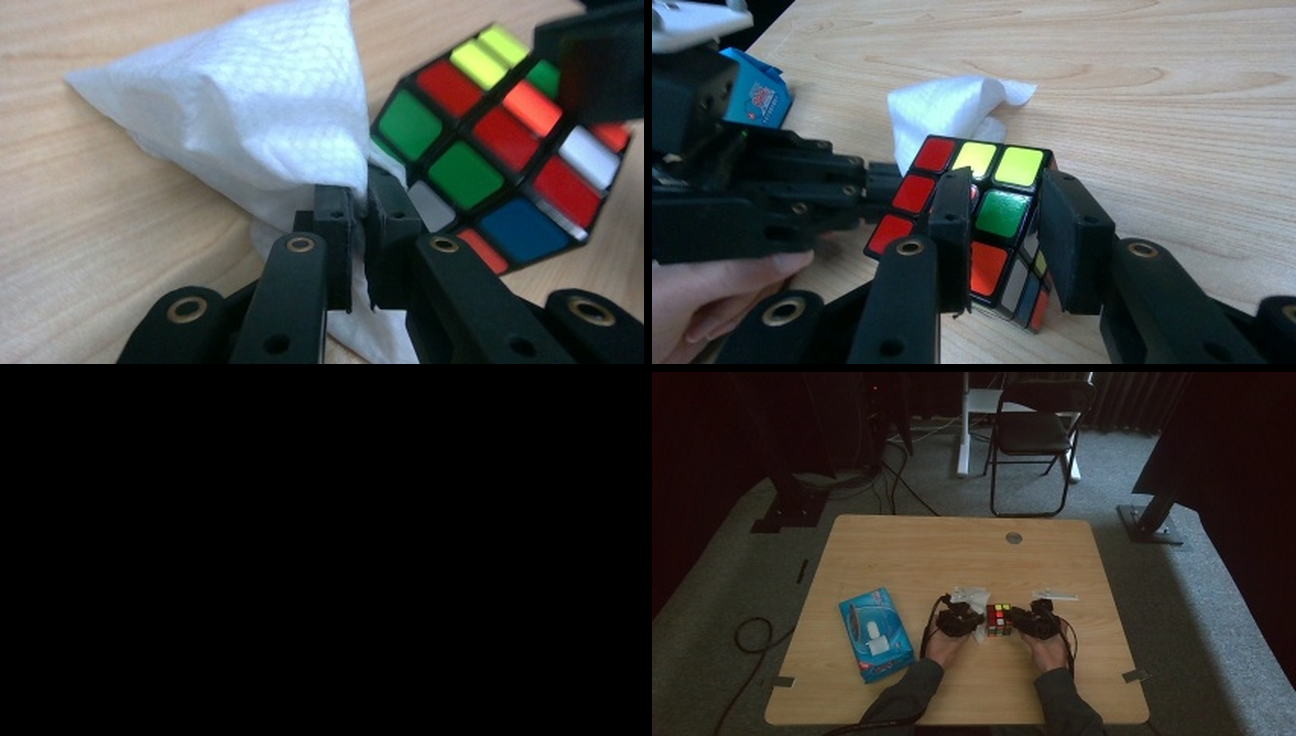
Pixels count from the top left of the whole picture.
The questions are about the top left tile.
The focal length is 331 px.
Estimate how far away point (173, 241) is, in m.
0.10
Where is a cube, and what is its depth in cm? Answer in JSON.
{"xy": [462, 174], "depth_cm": 9.6}
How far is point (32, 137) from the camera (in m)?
0.10
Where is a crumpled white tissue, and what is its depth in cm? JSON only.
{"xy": [251, 114], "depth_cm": 7.0}
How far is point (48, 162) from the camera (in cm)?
10.2
